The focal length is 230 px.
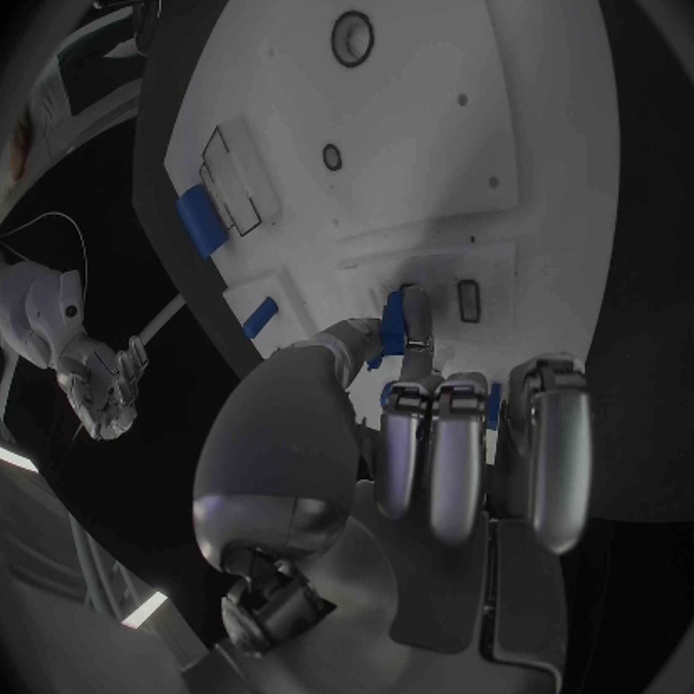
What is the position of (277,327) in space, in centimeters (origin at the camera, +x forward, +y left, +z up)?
(25.4, 8.0, 1.8)

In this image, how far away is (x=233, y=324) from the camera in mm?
400

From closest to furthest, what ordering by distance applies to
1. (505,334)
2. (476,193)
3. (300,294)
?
(476,193) → (505,334) → (300,294)

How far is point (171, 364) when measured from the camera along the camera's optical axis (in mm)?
1291

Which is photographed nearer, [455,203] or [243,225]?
[455,203]

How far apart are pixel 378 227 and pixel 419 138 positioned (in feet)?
0.153

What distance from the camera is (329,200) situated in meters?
0.127

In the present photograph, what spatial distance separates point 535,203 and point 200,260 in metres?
0.415

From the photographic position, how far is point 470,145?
7.1 cm

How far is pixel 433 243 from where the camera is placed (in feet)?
0.380

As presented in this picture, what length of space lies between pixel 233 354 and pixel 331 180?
19.90 inches

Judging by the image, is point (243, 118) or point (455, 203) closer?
point (455, 203)

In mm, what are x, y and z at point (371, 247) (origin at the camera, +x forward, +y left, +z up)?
(142, -15, 52)

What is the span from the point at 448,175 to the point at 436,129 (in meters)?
0.017

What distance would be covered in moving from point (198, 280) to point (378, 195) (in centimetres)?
40.8

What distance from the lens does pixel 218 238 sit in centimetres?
21.0

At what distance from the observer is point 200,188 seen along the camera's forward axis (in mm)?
185

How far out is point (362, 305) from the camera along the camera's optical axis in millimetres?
166

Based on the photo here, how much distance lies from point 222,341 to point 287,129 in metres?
0.504

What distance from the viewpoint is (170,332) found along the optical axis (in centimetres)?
128.5

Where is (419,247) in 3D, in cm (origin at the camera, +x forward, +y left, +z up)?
(12.1, -4.1, 4.6)

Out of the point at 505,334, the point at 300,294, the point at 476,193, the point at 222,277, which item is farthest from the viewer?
the point at 222,277

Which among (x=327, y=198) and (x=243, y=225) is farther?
(x=243, y=225)
